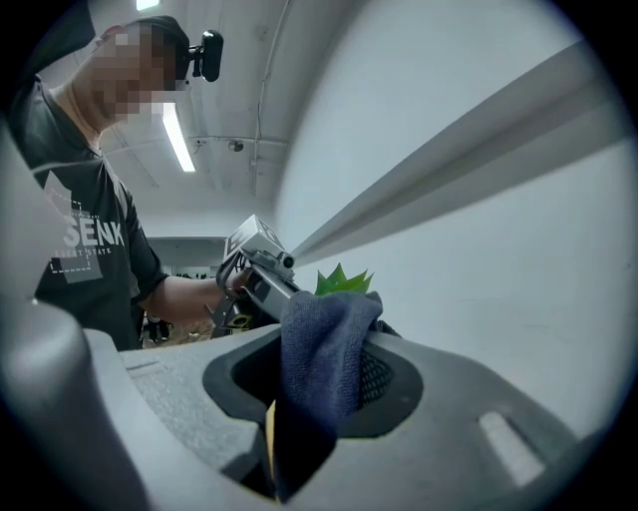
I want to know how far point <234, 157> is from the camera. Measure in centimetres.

The depth is 203.2 cm.

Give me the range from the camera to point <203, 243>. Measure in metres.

The camera is 3.632 m from point <203, 243>.

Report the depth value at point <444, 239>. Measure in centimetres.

Roughly 40.5 cm from the viewpoint.

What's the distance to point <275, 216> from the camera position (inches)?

About 106.7 in.

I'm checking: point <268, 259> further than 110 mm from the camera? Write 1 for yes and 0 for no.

1

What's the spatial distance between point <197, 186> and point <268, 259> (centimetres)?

Just about 370.2 cm.

